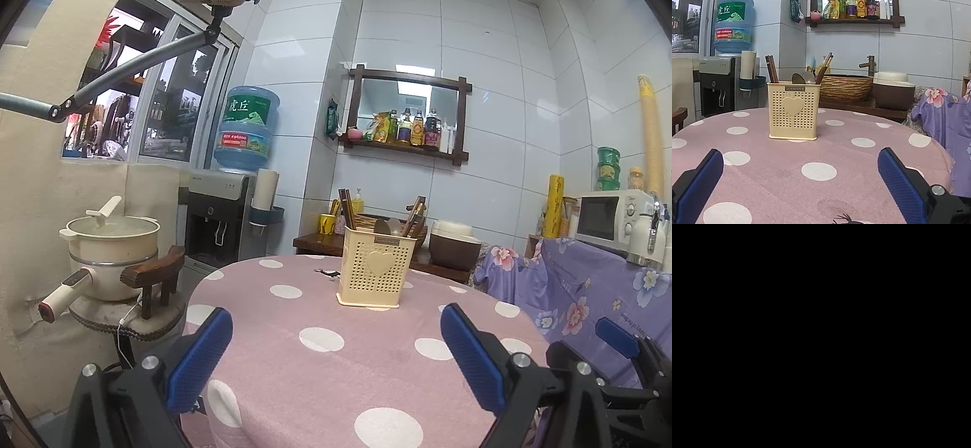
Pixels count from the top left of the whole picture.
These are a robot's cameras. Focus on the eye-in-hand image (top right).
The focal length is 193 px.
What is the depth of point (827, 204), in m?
0.258
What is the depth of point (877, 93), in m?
0.927
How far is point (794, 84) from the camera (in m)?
0.541
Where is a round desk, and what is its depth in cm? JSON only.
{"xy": [820, 193], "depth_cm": 28.5}
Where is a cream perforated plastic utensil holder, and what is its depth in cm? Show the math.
Pixel: (793, 110)
Edges: (769, 109), (817, 112)
Span in the image = sqrt((817 - 769)**2 + (112 - 109)**2) = 48 px
Actual span ~ 12.9 cm
Distance = focal length * actual span / span in the image = 193 * 12.9 / 48 = 51.9 cm
